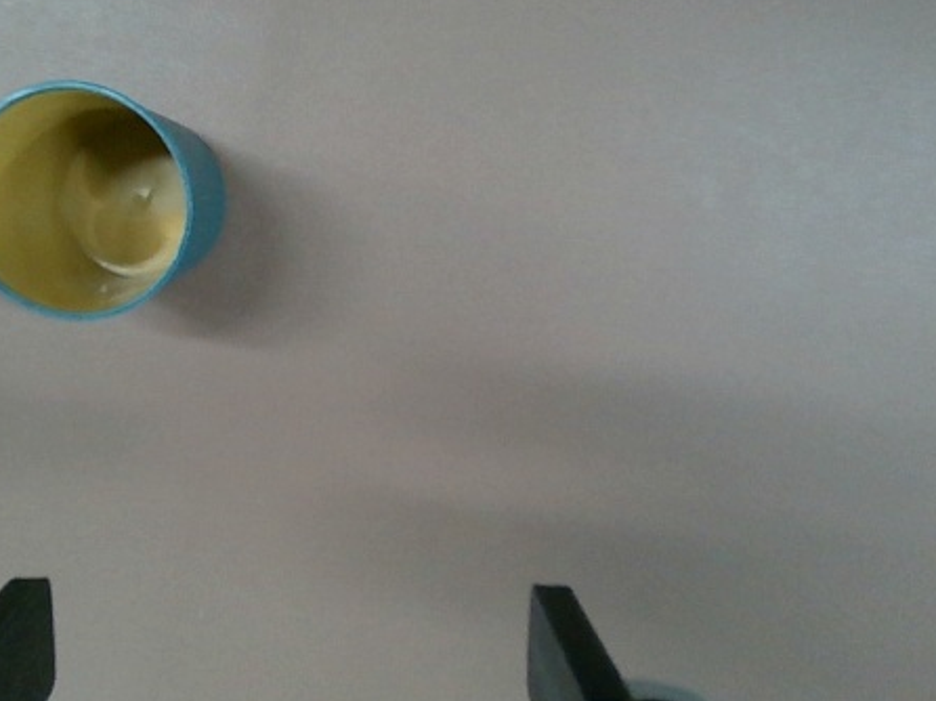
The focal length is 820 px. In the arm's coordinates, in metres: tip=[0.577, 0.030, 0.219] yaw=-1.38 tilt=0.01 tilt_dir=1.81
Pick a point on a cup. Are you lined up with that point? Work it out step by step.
Cup: pixel (82, 198)
Spot straight below the gripper: (329, 379)
Error right in the image ≈ -0.111 m
Error up in the image ≈ 0.086 m
Image right, in the arm's axes = (cos(yaw), sin(yaw)) = (cos(-1.38), sin(-1.38)) = (0.190, -0.982)
Image up, in the arm's axes = (-sin(yaw), cos(yaw)) = (0.982, 0.190)
Move = error right × image right + error up × image up = -0.111 × (0.190, -0.982) + 0.086 × (0.982, 0.190) = (0.063, 0.125) m
New position = tip + move = (0.577, 0.030) + (0.063, 0.125) = (0.640, 0.155) m
Distance to move = √(0.063² + 0.125²) = 0.140 m
Lined up (within 0.02 m)? 0.140 ≥ 0.02, so no
